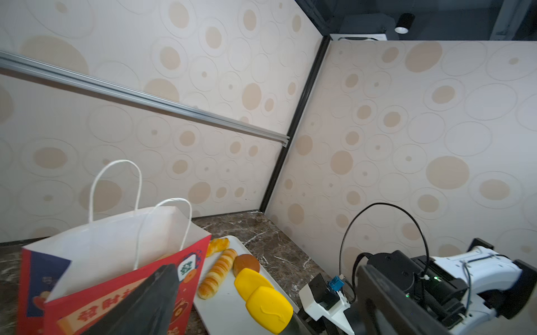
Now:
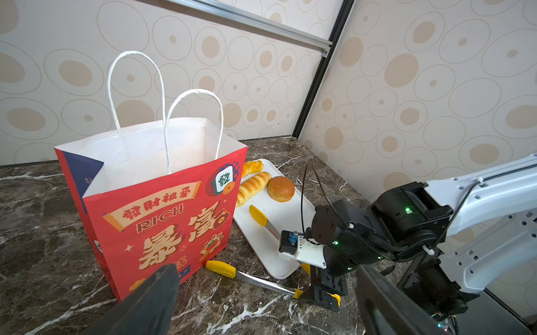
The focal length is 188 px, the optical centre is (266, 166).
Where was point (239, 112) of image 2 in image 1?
[208, 190]
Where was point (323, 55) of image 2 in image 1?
[283, 145]
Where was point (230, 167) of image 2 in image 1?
[193, 256]
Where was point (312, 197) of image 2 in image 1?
[277, 276]
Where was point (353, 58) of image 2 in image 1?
[306, 149]
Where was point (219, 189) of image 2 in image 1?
[180, 278]
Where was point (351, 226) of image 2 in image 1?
moved
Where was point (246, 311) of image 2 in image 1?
out of view
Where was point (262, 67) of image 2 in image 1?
[232, 153]
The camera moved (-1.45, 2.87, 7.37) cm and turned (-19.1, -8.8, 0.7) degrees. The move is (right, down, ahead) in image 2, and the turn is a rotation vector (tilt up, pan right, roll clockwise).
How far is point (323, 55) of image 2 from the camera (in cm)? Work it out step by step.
Match in image 1: (283, 145)
Lens distortion: small, but non-square pixels can throw off triangulation
Depth ~ 87.1 cm
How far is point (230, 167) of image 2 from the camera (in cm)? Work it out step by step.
Match in image 1: (193, 256)
Lens distortion: small, but non-square pixels can throw off triangulation
Depth ~ 30.2 cm
